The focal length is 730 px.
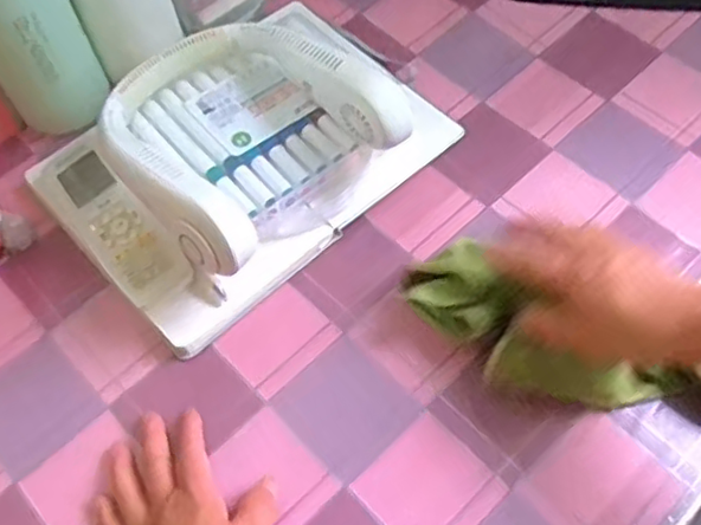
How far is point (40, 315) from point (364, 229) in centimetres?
24.2

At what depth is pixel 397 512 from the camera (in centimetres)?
44.4

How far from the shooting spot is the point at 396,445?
466 millimetres

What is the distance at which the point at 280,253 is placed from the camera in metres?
0.53

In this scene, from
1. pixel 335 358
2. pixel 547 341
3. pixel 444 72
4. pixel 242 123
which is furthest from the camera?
pixel 444 72

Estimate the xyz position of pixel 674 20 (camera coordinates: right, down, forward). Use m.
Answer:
(0.286, -0.214, 0.643)

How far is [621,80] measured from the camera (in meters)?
0.61

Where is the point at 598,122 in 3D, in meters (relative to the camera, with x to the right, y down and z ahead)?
(0.207, -0.117, 0.607)

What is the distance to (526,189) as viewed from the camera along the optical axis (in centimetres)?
55.3

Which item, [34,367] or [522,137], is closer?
[34,367]

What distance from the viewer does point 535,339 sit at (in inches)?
17.54

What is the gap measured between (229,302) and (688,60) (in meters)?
0.44

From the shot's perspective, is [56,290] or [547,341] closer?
[547,341]

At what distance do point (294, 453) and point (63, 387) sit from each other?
0.17 m

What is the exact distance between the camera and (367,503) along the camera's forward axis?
0.45 meters

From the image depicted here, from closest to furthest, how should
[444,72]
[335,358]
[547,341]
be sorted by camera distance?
[547,341] < [335,358] < [444,72]

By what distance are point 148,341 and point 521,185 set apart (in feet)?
0.98

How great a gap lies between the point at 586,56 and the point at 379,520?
1.396ft

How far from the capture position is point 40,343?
20.07 inches

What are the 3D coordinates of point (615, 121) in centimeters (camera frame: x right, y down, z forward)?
(21.9, -11.7, 60.1)

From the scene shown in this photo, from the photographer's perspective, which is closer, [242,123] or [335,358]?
[335,358]

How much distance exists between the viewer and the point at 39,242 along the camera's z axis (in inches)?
21.90

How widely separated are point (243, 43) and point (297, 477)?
1.074 ft
